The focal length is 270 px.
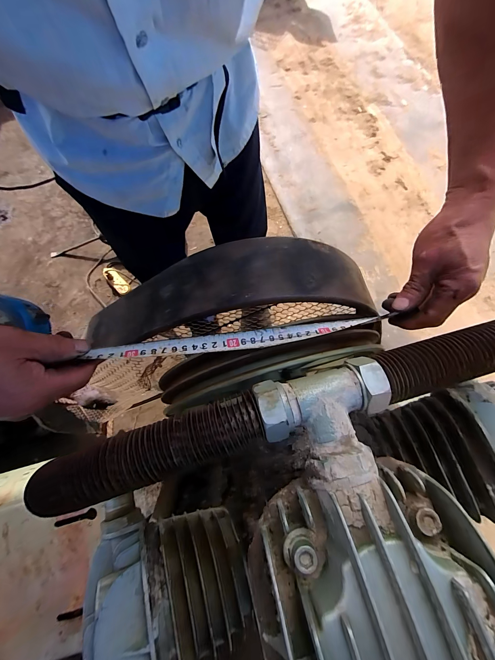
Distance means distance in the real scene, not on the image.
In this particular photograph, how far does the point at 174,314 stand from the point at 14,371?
140 mm

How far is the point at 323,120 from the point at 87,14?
178.2cm

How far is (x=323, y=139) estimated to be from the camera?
149.9 cm

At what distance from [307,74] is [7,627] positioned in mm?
2527

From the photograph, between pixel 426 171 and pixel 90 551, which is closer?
pixel 90 551

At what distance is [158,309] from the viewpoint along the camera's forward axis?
30.6 cm

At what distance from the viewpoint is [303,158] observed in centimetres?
144.6

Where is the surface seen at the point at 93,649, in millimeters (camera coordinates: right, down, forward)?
(-131, 272, 228)

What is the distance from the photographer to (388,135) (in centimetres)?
149.3

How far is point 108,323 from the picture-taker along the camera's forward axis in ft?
1.203

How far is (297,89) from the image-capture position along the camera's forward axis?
5.251 feet

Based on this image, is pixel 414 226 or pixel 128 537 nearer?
pixel 128 537

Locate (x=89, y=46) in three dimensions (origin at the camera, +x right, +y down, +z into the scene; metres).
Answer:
(-0.121, -0.218, 0.205)

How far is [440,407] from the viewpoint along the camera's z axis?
318mm

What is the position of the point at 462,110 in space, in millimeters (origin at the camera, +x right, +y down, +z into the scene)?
(202, -206, 252)

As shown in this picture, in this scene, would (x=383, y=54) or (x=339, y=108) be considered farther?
(x=383, y=54)

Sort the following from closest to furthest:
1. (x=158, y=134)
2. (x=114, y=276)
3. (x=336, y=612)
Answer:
1. (x=336, y=612)
2. (x=158, y=134)
3. (x=114, y=276)

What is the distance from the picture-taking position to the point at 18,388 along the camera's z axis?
7.60 inches

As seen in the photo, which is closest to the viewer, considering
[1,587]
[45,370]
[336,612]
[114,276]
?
[336,612]

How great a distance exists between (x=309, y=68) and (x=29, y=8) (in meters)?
2.138

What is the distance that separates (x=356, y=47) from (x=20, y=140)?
6.896ft

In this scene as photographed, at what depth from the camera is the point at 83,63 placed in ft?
0.709

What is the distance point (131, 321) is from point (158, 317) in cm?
5.3
